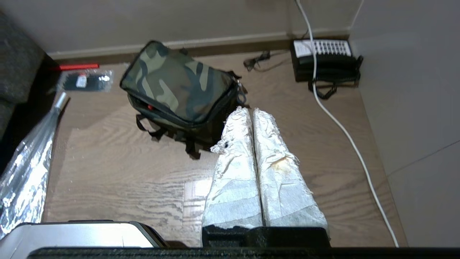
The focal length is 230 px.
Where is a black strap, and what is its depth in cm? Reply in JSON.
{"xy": [155, 134], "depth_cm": 79.5}
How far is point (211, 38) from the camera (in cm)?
86.5
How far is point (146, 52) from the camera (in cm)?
72.0
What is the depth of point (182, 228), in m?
0.666
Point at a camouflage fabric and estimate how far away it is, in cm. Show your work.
Location: (179, 83)
Opposite edges: (165, 106), (188, 56)
Span in the image = √((188 − 165)² + (106 − 56)²) = 55 px
Real span ≈ 16.7 cm
Distance from the camera = focal length × real span ÷ span in the image = 230 × 16.7 ÷ 55 = 69.8 cm
